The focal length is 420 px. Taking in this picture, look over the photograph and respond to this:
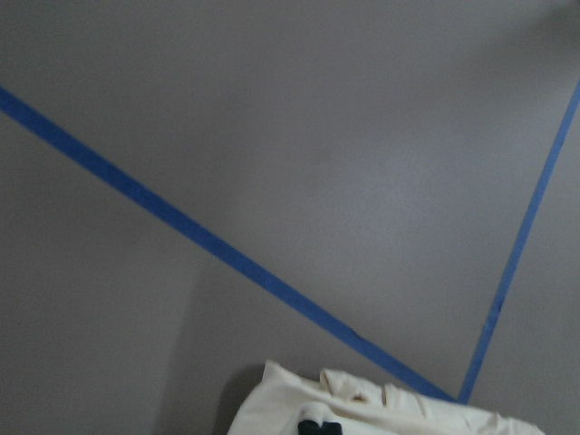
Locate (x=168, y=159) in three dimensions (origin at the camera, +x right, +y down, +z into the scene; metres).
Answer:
(-0.069, -0.034, 0.239)

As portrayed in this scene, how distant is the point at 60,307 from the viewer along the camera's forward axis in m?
0.21

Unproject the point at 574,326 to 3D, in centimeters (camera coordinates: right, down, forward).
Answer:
(23.3, 8.8, 34.4)

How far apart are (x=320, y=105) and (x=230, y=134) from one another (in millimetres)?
66

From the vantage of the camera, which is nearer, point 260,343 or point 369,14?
point 260,343

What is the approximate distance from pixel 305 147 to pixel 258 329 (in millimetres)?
117

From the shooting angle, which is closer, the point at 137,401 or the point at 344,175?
the point at 137,401

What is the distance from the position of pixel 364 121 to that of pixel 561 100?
0.21 meters

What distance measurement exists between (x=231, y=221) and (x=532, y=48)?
0.31m

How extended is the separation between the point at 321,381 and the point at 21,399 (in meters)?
0.16

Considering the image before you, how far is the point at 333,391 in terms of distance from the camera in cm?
24.5

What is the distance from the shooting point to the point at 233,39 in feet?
0.86

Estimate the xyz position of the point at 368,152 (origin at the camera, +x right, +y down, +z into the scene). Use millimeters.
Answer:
(53, -46, 289)

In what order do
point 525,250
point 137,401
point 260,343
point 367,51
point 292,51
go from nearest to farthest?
point 137,401 < point 260,343 < point 292,51 < point 367,51 < point 525,250

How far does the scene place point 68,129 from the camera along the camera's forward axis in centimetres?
22.2

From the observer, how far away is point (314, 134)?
0.28 metres

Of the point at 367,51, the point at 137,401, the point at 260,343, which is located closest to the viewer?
the point at 137,401

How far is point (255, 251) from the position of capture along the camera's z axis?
0.25 m

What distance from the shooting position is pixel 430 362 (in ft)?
0.94

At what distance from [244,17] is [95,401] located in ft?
0.78

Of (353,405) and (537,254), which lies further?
(537,254)

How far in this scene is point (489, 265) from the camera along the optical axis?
1.043ft

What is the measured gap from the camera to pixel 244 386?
0.777ft
